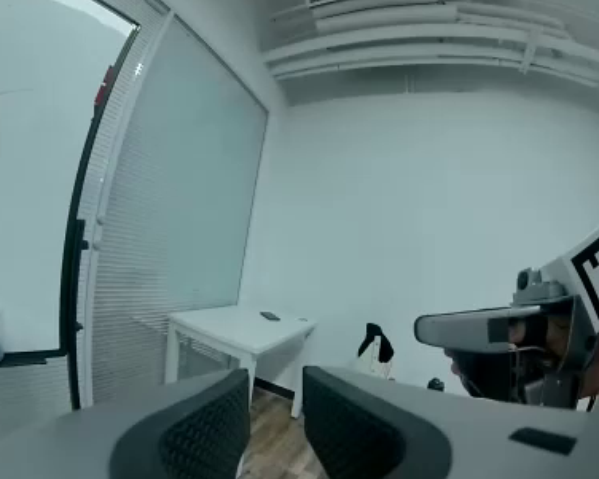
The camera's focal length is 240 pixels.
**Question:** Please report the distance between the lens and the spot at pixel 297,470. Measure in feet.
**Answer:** 3.1 feet

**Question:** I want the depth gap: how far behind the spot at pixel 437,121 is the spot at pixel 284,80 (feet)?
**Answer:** 1.5 feet

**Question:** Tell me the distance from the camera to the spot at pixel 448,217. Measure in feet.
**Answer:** 5.3 feet

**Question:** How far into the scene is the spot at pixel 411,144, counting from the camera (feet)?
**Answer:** 5.9 feet

